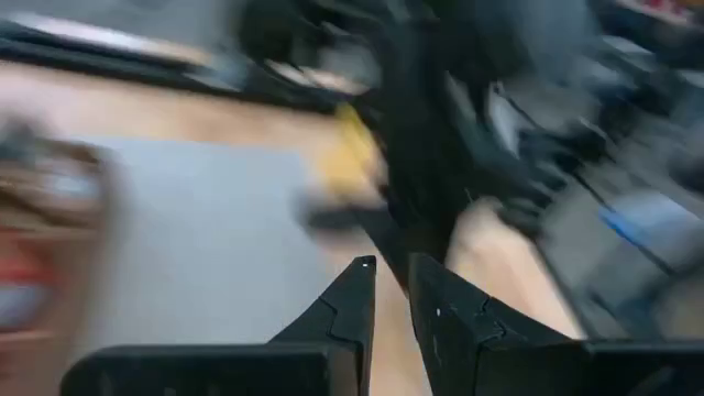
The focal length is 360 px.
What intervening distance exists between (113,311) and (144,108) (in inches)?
12.15

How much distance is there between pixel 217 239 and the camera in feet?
1.07

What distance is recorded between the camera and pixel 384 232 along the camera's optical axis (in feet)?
0.75

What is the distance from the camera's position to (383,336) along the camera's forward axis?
0.29m

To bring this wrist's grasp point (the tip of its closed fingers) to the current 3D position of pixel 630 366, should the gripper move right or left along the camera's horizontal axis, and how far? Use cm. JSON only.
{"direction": "right", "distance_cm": 1.7}

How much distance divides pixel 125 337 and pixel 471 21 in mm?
289

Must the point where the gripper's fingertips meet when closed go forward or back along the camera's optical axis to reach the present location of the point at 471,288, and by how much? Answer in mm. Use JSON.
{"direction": "back", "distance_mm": 31}

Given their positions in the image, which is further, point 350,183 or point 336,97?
point 336,97

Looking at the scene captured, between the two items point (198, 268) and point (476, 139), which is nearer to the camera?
point (476, 139)

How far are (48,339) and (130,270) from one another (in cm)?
7.0

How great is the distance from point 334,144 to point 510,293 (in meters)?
0.29

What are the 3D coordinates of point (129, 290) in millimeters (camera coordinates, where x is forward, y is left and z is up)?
(268, 171, -68)

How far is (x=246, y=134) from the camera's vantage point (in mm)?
469

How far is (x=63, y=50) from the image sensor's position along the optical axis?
503 millimetres

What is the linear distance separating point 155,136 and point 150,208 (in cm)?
12.8

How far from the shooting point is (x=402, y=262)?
9.32 inches

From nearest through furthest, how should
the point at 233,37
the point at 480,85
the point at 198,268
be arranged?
1. the point at 480,85
2. the point at 198,268
3. the point at 233,37

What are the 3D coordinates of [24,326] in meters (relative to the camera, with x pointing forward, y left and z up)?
(0.217, 0.203, -0.076)

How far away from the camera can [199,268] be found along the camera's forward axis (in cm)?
29.7

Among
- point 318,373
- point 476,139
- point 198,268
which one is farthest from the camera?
point 198,268

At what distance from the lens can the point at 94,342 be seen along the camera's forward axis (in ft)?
0.77

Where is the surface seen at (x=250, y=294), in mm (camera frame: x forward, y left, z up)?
(289, 85, -75)

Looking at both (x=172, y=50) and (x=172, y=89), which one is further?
(x=172, y=50)

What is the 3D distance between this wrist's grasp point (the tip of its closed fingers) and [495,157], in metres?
0.13

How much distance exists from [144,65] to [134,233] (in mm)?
336

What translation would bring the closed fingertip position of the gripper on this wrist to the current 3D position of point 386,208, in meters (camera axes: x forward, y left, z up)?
(0.129, -0.011, 0.015)

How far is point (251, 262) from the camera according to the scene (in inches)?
12.35
